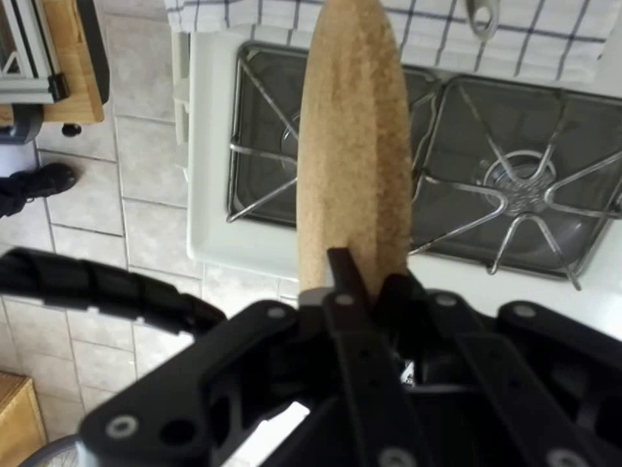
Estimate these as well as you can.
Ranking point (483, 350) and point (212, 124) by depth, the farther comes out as point (212, 124).
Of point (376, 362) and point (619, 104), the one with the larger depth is point (619, 104).
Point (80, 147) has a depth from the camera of 171.6 centimeters.
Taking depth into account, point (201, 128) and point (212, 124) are 1.5 centimeters apart.
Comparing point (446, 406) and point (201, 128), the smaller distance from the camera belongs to point (446, 406).
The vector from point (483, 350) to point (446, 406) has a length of 1.5 centimeters.
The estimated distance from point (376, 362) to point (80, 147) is 187.2 centimeters.
